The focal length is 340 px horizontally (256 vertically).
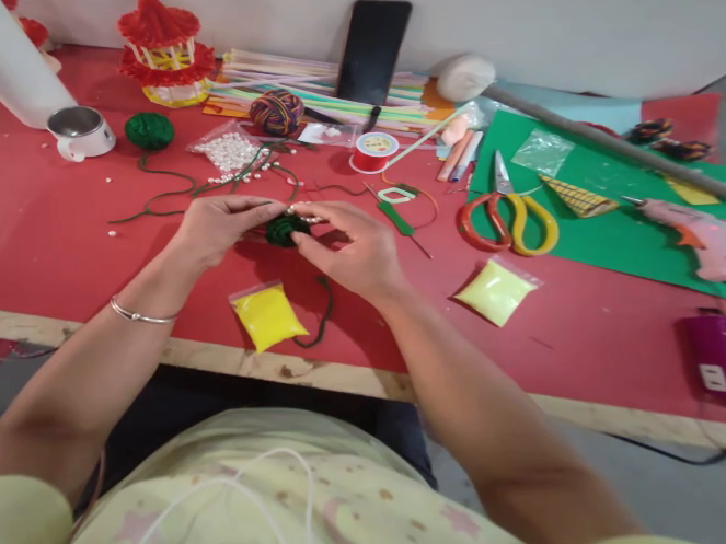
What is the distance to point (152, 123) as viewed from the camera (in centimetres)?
33.9

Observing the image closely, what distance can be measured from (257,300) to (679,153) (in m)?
0.63

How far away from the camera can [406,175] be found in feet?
1.54

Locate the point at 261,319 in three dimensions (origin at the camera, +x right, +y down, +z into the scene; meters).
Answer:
(-0.104, 0.064, 0.348)

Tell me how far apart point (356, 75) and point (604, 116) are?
38.3cm

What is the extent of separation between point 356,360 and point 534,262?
9.92 inches

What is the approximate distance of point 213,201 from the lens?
12.12 inches

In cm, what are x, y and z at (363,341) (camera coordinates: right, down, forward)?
(-0.5, 9.0, 38.1)

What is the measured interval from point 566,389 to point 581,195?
11.21 inches

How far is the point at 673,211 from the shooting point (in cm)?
51.5

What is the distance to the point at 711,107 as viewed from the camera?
1.953 feet

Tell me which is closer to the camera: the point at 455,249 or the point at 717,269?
the point at 455,249

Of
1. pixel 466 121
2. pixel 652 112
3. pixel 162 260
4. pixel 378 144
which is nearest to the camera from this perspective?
pixel 162 260

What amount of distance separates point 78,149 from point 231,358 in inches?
15.28

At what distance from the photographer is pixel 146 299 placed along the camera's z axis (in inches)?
10.80

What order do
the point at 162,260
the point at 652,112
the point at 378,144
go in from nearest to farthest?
the point at 162,260, the point at 378,144, the point at 652,112

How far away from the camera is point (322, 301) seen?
0.38 meters

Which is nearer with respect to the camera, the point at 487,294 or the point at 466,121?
the point at 487,294

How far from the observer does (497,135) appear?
0.52m

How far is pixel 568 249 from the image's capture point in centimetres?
48.3

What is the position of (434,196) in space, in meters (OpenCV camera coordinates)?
(0.086, -0.130, 0.466)

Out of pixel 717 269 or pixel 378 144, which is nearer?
pixel 378 144

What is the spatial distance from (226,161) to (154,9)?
0.760 ft
